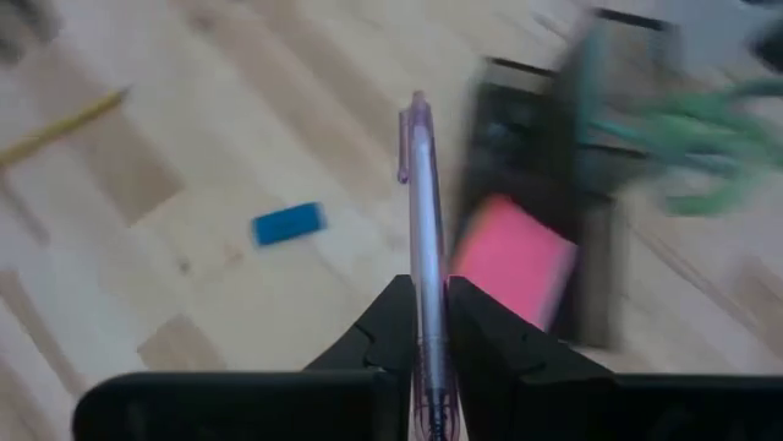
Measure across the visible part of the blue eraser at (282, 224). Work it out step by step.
True size ≈ 4.9 cm
Opposite edges: (254, 233), (321, 214)
Size in the image = √((321 − 254)² + (233 − 214)²) = 70 px
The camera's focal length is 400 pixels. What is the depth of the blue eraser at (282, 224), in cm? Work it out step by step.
Depth = focal length × true size ÷ size in the image = 400 × 4.9 ÷ 70 = 28.0 cm
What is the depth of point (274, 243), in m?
0.29
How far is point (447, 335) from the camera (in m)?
0.09
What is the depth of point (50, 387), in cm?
24.7
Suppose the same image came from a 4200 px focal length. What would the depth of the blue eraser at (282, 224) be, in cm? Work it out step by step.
Depth = focal length × true size ÷ size in the image = 4200 × 4.9 ÷ 70 = 294.0 cm
